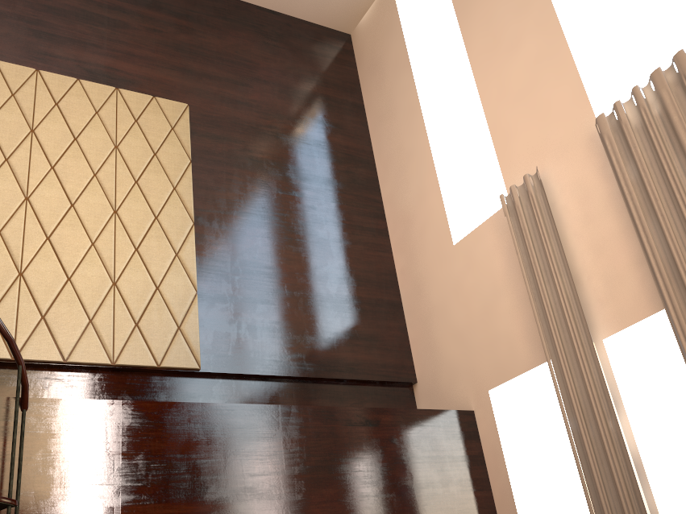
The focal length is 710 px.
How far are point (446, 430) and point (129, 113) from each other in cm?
344

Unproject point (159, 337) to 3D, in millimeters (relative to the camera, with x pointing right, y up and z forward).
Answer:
(-1262, -556, 4871)

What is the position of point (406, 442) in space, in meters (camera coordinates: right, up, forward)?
(0.43, -1.24, 4.80)

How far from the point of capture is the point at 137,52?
6024 mm

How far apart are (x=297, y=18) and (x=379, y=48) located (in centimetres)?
95

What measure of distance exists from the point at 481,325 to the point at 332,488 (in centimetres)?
167

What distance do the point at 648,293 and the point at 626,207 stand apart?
52cm

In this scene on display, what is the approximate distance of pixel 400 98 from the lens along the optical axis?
661cm

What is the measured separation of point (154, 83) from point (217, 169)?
3.04ft

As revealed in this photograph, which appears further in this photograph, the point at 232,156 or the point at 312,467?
the point at 232,156

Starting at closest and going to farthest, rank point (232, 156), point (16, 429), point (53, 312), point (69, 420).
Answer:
point (16, 429), point (69, 420), point (53, 312), point (232, 156)

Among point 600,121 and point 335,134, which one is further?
point 335,134

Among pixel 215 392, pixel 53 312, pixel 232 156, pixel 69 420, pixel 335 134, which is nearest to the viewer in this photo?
pixel 69 420

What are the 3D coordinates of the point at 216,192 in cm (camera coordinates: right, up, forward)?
(-102, 52, 574)

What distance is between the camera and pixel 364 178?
6.68 meters

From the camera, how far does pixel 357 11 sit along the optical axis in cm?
735

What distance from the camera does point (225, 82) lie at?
6.37 meters

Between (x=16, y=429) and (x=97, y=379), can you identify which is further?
(x=97, y=379)

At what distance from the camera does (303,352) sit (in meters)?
5.44

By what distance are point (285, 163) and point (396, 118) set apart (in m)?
1.15

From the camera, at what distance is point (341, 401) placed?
18.0ft

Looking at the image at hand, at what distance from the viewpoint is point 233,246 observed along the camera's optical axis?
5575 millimetres

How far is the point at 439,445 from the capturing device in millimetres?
4928
